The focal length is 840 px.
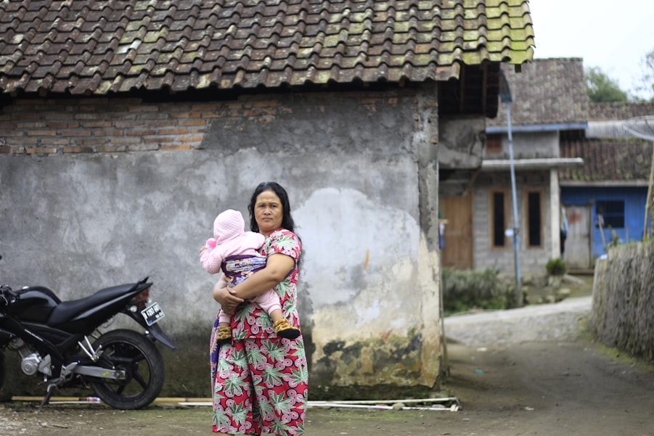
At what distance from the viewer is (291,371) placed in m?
4.63

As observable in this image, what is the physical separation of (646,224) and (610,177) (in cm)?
1343

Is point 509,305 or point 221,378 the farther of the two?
point 509,305

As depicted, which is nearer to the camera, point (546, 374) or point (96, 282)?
point (96, 282)

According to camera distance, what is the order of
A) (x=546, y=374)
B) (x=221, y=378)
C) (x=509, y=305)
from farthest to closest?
(x=509, y=305) → (x=546, y=374) → (x=221, y=378)

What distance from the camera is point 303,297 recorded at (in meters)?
7.89

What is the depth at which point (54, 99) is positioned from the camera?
8282 millimetres

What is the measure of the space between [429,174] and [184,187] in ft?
7.67

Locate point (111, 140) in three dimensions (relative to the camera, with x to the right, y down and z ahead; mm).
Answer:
(-2096, -755, 8198)

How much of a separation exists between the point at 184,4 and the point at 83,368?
13.4 ft

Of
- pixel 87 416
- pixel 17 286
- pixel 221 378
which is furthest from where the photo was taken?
pixel 17 286

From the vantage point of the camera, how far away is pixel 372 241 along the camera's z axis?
783cm

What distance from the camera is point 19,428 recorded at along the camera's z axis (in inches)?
249

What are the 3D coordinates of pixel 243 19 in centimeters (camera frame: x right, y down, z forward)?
(-86, -204, 866)

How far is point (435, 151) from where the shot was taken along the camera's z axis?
7779 mm

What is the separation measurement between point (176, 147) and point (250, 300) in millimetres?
3791

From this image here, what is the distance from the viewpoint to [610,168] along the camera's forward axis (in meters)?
27.2

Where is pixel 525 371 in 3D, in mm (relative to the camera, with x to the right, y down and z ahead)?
(2778, 2157, 11779)

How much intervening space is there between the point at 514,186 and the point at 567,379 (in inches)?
495

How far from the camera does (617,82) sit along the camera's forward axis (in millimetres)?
47655

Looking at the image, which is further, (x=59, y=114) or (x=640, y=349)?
(x=640, y=349)

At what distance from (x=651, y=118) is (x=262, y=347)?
24599 millimetres

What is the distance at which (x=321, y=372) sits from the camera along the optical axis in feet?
25.7
